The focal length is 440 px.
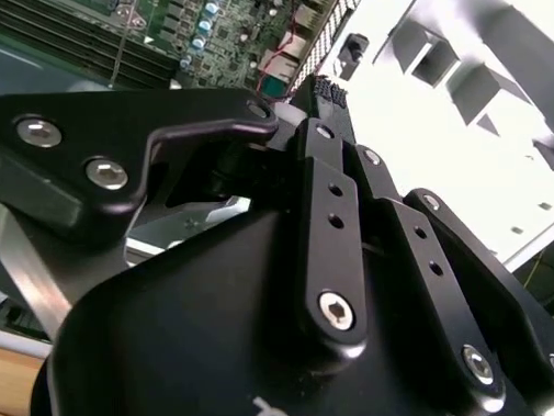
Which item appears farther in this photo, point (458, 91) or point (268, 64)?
point (458, 91)

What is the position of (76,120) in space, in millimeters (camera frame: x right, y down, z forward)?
(-38, -17, 82)

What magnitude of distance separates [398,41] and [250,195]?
10.38 inches

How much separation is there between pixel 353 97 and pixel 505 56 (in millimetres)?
120

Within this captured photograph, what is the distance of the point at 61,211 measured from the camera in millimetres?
71

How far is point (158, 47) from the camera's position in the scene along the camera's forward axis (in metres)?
0.327

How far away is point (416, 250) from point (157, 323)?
5.9 centimetres

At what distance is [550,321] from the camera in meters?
0.104

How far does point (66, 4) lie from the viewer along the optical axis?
12.09 inches

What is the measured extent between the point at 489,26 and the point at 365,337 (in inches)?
12.86

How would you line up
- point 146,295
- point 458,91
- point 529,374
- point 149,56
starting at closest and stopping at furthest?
point 146,295, point 529,374, point 149,56, point 458,91

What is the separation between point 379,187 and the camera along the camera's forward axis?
122mm

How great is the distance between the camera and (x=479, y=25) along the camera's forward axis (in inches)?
12.44

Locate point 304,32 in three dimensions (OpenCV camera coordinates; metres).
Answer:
(0.019, -0.121, 0.294)

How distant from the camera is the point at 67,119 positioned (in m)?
0.081

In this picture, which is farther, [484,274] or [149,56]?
[149,56]

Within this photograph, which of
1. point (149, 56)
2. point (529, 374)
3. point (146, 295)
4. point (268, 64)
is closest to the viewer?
point (146, 295)

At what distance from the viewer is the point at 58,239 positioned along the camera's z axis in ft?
0.245

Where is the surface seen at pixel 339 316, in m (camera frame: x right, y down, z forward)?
(0.010, 0.017, 0.071)

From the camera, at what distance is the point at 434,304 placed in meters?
0.084

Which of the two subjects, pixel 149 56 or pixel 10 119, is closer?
pixel 10 119

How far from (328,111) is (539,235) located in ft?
1.379

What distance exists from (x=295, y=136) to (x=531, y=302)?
76 mm
